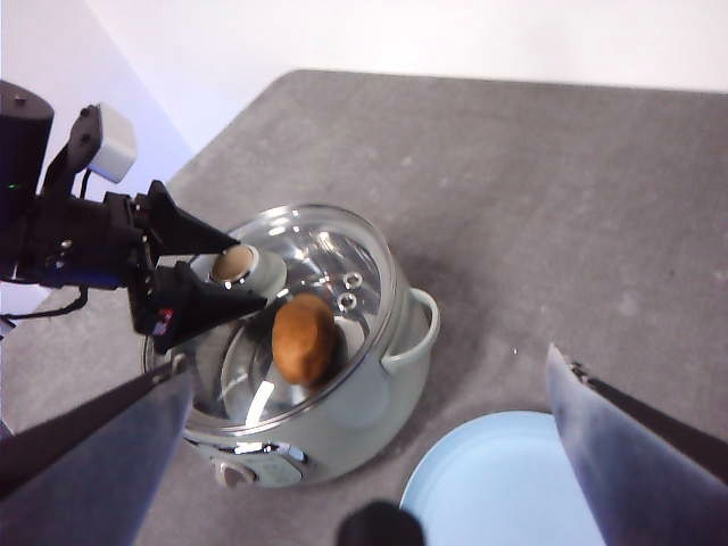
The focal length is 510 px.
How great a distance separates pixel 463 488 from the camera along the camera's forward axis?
0.430m

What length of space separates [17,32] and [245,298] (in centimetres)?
122.3

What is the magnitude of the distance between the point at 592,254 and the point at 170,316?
16.38 inches

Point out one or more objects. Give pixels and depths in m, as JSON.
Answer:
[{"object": "orange-brown potato", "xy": [305, 337], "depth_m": 0.456}]

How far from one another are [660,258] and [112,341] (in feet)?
2.190

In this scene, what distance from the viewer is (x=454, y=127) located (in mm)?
755

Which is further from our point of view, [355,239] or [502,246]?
[502,246]

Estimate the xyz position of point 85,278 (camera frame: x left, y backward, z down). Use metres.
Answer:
(0.197, -0.353, 0.005)

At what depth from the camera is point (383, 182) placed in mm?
728

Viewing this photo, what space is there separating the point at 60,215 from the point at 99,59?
1256 mm

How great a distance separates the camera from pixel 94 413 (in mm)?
95

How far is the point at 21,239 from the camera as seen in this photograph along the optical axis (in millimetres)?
320

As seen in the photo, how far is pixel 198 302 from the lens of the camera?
38.3cm

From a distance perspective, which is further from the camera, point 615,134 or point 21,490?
point 615,134

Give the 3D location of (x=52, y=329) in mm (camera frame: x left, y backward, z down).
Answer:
(462, -743, 84)

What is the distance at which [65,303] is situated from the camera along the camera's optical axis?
772 millimetres

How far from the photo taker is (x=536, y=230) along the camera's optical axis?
585mm

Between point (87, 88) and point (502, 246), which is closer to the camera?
point (502, 246)
